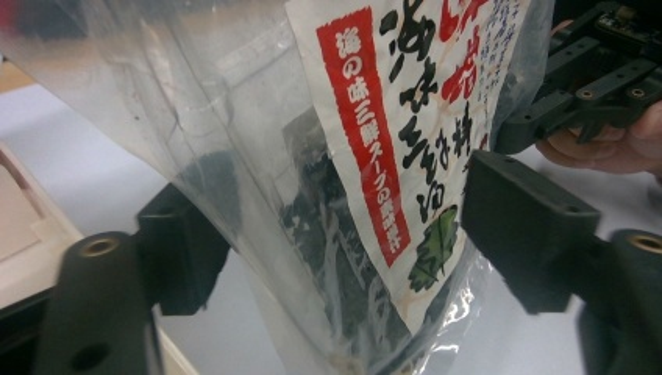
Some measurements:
### For the spot at <528, 183> and the spot at <78, 174>, which is farther from the camera? Reply in plain English.
Between the spot at <528, 183> and the spot at <78, 174>, the object deeper in the scene is the spot at <78, 174>.

### How far is the spot at <542, 128> from the spot at <200, 333>? Round it. Reply in plain English.
From the spot at <542, 128> to the spot at <200, 333> it is 8 inches.

### Tell me whether the spot at <83, 352> is closer to the camera than the spot at <32, 246>.
Yes.

### Where along the depth axis is the spot at <542, 128>, counting from the camera? Round it. Reply in plain English.
Seen from the camera, the spot at <542, 128> lies at a depth of 7 inches.

